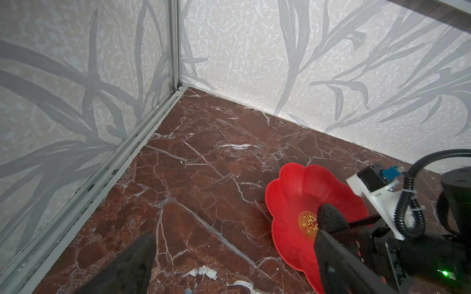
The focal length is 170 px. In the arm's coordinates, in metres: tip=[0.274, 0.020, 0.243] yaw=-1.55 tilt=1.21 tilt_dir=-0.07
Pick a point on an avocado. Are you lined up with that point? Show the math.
Avocado: pixel (331, 216)
Going straight down, the gripper lands at: (197, 283)
Offset right in the image ≈ 0.235 m
Offset up in the image ≈ 0.093 m
Image right, in the arm's axes = (cos(yaw), sin(yaw)) = (cos(-1.55), sin(-1.55)) = (0.021, -1.000)
Image up, in the arm's axes = (-sin(yaw), cos(yaw)) = (1.000, 0.021)
Move = offset right * image right + offset up * image up = 0.235 * (0.021, -1.000) + 0.093 * (1.000, 0.021) = (0.098, -0.233) m
New position = tip + move = (0.274, 0.020) + (0.098, -0.233) = (0.372, -0.213) m
Distance to move = sqrt(0.098^2 + (-0.233)^2) = 0.253 m
Lined up (within 0.02 m)? 0.253 >= 0.02, so no
